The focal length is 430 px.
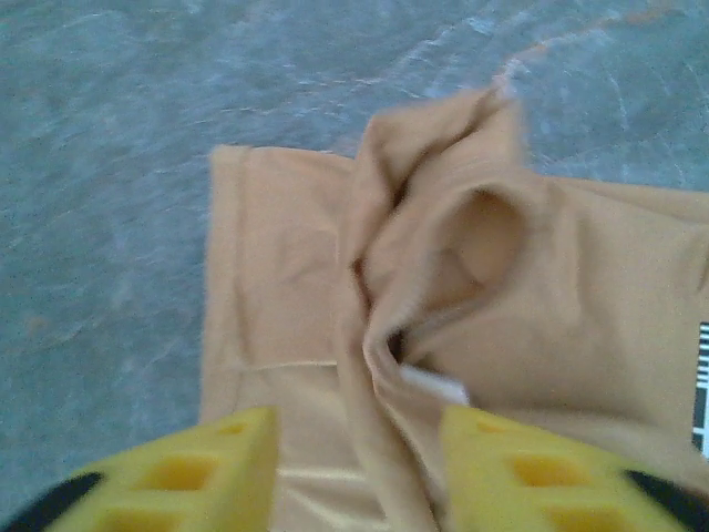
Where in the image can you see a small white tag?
(433,386)

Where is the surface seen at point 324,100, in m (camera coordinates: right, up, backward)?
(-0.018, 0.083, -0.221)

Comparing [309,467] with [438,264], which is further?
[309,467]

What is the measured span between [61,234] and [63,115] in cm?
7.4

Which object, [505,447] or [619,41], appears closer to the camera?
[505,447]

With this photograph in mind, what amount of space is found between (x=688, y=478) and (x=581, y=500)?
5.79 inches

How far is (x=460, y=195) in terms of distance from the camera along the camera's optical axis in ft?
0.562

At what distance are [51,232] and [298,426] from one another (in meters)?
0.202

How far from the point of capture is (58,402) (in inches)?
10.85

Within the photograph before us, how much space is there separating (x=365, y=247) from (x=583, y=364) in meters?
0.102

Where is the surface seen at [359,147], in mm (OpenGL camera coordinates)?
(0, 57, -216)

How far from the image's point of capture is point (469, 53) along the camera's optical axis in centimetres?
20.1

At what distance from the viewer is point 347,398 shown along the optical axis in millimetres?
190

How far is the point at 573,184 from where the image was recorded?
0.186 m

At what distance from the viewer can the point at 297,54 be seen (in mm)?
225

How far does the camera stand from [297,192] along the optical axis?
21.9 cm

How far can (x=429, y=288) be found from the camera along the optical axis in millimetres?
186

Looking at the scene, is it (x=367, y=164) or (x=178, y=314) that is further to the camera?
(x=178, y=314)
